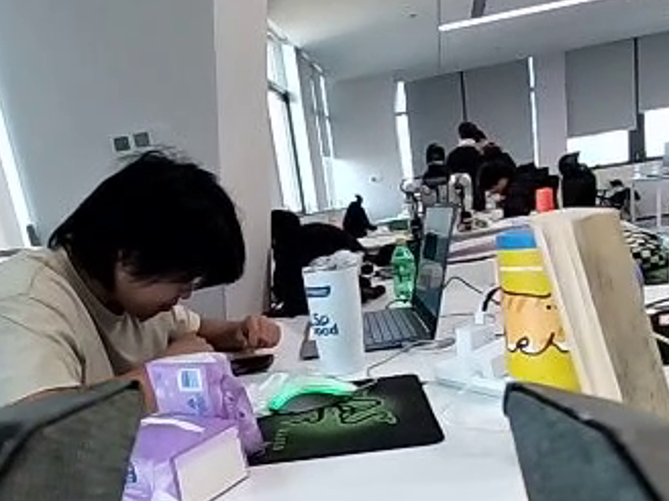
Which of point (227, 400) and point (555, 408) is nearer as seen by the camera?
point (555, 408)

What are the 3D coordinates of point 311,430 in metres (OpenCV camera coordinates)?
(-0.028, 0.214, 0.707)

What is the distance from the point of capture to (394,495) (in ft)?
1.708

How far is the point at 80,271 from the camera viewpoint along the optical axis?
3.323 ft

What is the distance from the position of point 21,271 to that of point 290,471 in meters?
0.584

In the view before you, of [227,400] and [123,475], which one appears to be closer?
[123,475]

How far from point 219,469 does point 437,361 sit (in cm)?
45.7

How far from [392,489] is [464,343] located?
30.8cm

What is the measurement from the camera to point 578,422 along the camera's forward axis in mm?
73

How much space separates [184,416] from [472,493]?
0.298m

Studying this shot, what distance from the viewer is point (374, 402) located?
78.3 centimetres

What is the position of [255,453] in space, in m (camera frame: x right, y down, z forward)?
(-0.087, 0.225, 0.657)

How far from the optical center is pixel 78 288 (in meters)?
0.998

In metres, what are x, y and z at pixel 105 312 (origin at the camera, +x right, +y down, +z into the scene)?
(-0.384, 0.104, 1.019)

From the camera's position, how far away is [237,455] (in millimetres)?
598

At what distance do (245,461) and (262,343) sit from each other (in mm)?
587

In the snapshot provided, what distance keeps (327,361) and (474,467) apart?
0.438 meters

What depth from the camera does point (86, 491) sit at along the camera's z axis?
0.075 meters

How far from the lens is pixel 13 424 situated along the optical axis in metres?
0.068

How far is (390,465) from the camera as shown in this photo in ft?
1.927
